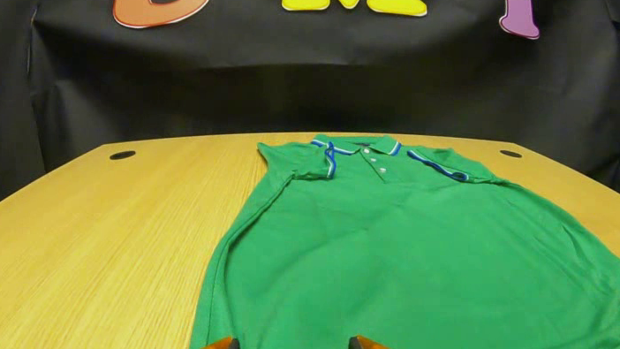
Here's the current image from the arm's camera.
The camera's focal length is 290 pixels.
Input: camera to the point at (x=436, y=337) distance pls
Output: ~127 mm
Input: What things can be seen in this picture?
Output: A green collared shirt on a wooden table, a black backdrop with colourful shapes on it, and the tips of a gripper at the bottom edge.
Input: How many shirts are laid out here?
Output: There is one shirt.
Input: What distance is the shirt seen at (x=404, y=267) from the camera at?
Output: ~188 mm
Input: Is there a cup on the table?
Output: No, there is no cup on the table.
